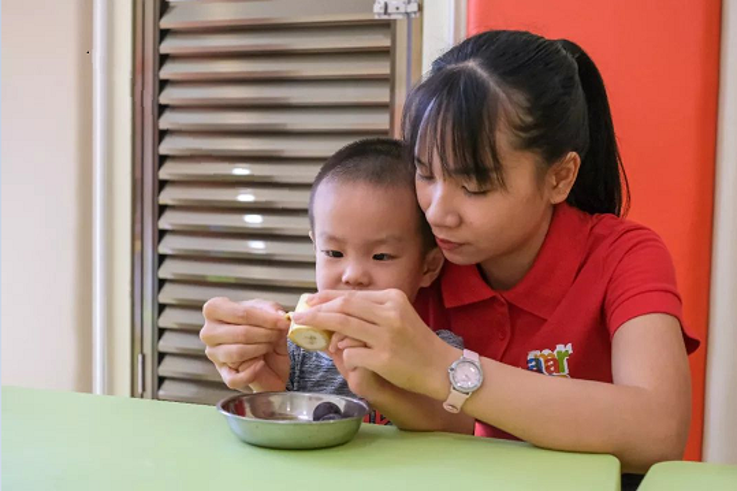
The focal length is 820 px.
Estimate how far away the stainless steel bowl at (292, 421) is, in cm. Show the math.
Opposite edges: (217, 408), (368, 408)
True size ≈ 18.1 cm
Size in pixels = 368 - 217 = 151 px
Depth = focal length · true size / size in pixels = 820 · 18.1 / 151 = 98.3 cm
